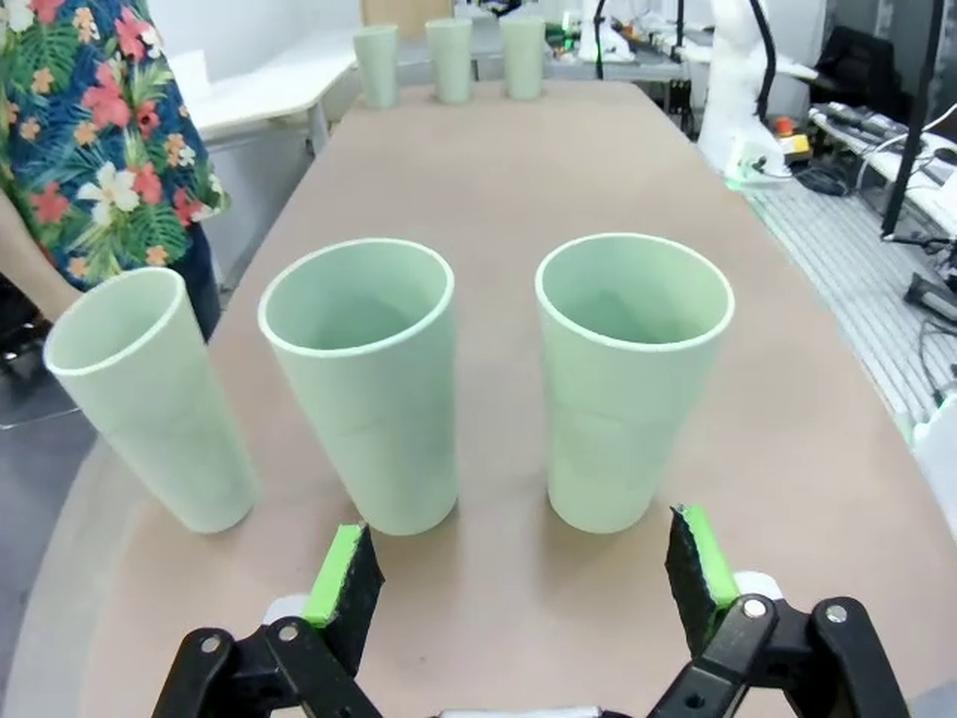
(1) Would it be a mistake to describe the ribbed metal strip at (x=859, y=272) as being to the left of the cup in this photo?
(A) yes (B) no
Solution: A
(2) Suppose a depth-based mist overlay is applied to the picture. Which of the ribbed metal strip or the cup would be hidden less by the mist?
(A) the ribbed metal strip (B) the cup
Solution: B
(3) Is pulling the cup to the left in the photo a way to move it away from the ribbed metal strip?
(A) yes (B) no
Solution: A
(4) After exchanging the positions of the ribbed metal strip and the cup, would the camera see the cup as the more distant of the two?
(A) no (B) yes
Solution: B
